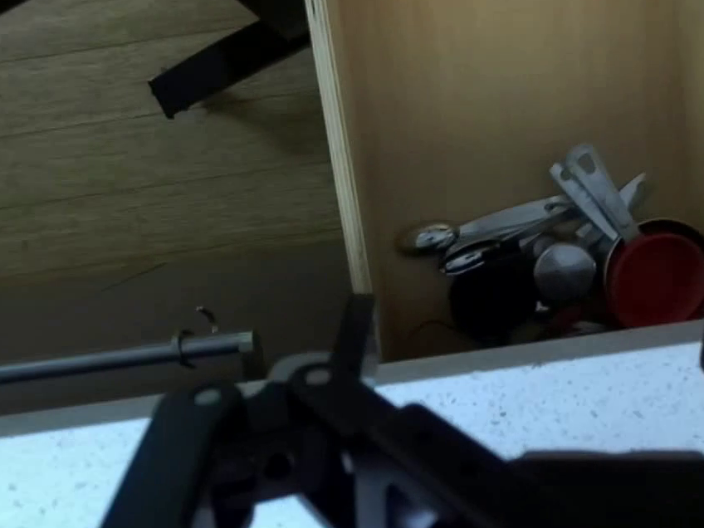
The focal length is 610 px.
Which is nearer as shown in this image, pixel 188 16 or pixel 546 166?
pixel 546 166

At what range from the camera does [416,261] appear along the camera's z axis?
469mm

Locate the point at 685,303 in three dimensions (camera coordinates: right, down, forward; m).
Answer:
(0.241, 0.029, 0.416)

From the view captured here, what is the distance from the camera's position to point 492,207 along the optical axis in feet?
1.50

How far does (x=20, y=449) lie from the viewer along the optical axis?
36.1 centimetres

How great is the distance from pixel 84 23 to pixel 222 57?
1.125 ft

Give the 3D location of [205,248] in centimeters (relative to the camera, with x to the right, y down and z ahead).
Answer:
(-29.4, -3.2, 128.6)

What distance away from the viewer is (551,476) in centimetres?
8.8

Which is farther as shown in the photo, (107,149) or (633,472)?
(107,149)

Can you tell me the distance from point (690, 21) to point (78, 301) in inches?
31.27

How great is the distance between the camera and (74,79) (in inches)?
49.22

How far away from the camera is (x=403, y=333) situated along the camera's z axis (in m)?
0.48

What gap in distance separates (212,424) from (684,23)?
0.44m

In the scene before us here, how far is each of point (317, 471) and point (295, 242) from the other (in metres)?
1.15

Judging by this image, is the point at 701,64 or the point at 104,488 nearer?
the point at 104,488

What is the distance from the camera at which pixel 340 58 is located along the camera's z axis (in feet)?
1.34

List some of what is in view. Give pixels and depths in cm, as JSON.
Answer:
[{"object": "drawer", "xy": [511, 80], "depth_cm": 43.8}, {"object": "desk", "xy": [553, 408], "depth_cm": 32.4}]

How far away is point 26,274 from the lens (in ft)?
4.40
